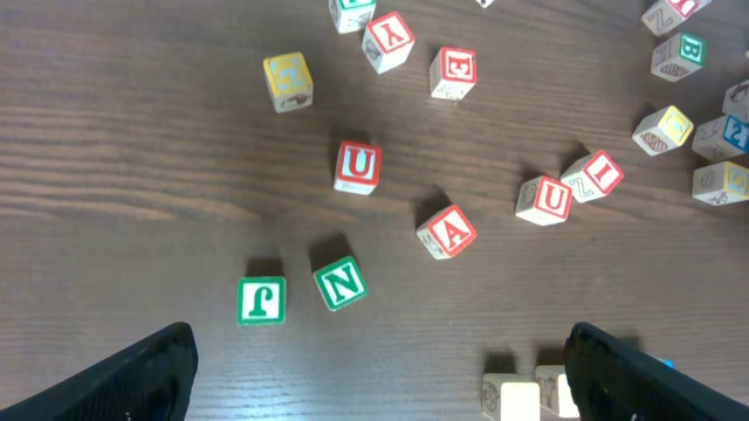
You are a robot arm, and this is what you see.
Starting from the centre of the picture, which direction leads away from the green-bordered airplane cube near (261,305), left or right?
Answer: Right.
From the camera's viewpoint, on which side of the green-bordered airplane cube near (261,305) is the red-bordered cube near (446,234) located: left or right?
Answer: Right.
